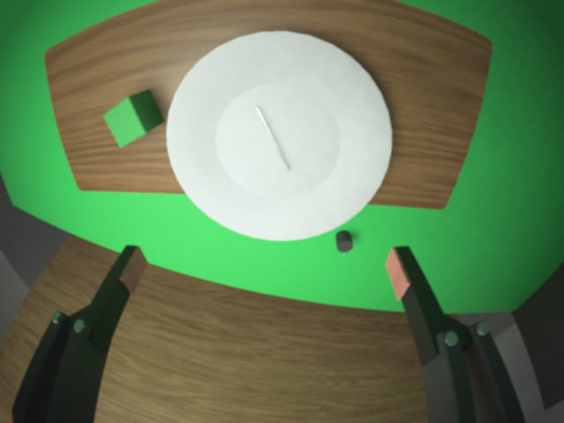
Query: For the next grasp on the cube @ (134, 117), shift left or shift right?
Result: From what I can see, left.
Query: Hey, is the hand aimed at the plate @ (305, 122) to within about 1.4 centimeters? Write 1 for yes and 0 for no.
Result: 0
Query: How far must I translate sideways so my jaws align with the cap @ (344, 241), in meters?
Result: It comes to 0.081 meters right.
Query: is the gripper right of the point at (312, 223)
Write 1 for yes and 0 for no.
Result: 0
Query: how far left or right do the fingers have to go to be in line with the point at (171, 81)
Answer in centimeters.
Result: About 9.9 centimeters left.
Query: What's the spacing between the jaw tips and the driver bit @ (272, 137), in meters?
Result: Looks like 0.151 meters.
